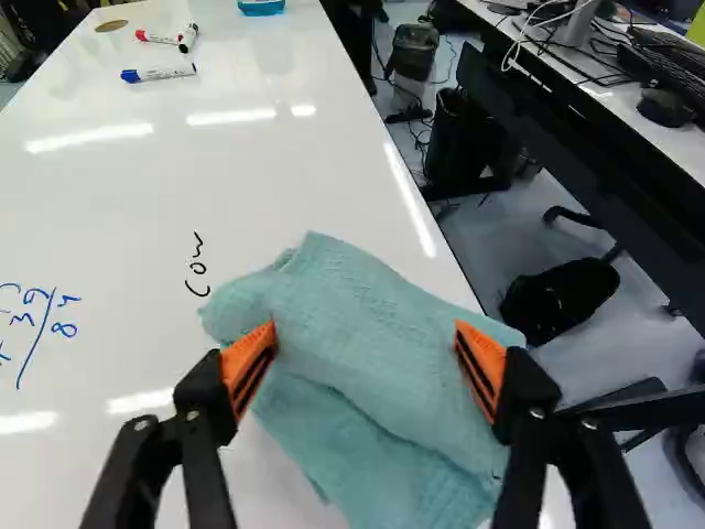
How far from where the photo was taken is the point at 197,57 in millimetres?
483

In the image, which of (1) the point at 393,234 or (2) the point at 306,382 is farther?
(1) the point at 393,234

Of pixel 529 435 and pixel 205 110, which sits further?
pixel 205 110

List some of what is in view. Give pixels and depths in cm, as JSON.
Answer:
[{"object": "pale green towel", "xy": [364, 320], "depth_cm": 17.8}]

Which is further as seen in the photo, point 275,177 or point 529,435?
point 275,177

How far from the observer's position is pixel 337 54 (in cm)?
50.1

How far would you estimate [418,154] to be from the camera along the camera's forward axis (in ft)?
5.318

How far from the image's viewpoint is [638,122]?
0.404 meters

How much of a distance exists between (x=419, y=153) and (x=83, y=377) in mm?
1750

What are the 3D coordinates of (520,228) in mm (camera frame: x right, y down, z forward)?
(793, -238, 1321)

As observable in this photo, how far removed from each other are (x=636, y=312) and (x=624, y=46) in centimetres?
108.9

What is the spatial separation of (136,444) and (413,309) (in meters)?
0.162

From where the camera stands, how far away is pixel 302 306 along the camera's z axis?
0.181m

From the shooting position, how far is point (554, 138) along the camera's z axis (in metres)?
0.559

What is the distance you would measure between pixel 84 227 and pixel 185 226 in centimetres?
10.9

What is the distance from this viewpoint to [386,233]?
0.274m

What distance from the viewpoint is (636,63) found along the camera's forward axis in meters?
0.469

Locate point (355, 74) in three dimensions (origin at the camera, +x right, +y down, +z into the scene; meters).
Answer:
(-0.014, -0.354, 0.458)
